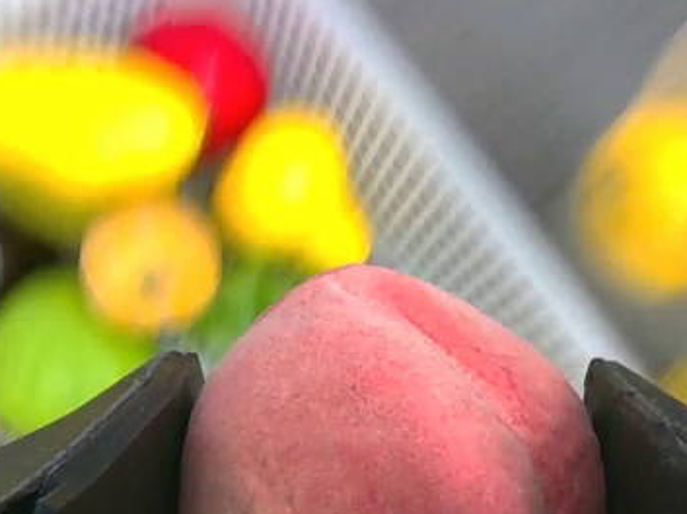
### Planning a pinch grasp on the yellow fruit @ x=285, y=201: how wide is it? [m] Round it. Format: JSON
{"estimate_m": 0.07}

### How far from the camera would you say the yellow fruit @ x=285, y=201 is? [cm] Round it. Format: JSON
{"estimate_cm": 37}

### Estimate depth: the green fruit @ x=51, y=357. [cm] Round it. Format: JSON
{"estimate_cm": 34}

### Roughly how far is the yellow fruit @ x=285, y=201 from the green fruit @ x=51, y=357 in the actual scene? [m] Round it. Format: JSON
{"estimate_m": 0.13}

